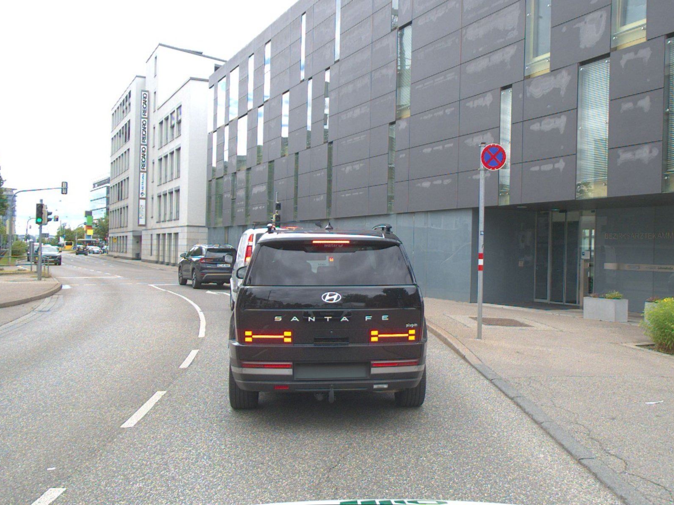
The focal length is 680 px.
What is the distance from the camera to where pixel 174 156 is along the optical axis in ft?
197

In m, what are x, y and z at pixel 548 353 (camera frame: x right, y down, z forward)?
(3.05, 1.39, 9.74)

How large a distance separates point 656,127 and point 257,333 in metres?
11.7

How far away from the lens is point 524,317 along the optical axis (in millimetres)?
15230

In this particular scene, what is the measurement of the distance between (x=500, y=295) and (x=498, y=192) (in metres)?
3.47

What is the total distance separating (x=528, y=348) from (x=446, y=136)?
41.2ft

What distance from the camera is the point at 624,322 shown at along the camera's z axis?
1497 centimetres

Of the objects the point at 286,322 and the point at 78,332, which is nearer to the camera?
the point at 286,322

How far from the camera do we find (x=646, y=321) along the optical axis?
10764mm

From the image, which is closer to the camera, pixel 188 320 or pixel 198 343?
pixel 198 343

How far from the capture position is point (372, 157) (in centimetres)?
2630

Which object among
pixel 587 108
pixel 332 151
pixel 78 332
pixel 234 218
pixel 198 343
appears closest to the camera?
pixel 198 343

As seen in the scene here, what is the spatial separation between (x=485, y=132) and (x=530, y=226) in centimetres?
350

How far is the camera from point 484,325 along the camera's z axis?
1304 cm

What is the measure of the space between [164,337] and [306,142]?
70.0 feet

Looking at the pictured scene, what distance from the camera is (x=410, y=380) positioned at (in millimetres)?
5751

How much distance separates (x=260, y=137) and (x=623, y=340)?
30.5 meters

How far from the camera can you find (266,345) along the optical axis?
5.71 meters

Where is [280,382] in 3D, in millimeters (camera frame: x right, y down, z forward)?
(-473, 1047, 5747)

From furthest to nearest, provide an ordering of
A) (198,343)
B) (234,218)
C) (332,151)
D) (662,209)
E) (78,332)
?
(234,218)
(332,151)
(662,209)
(78,332)
(198,343)

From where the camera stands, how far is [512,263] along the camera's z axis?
21221 mm

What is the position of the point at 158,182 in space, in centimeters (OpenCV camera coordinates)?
(-1755, -657, 6730)

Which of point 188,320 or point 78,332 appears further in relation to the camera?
point 188,320
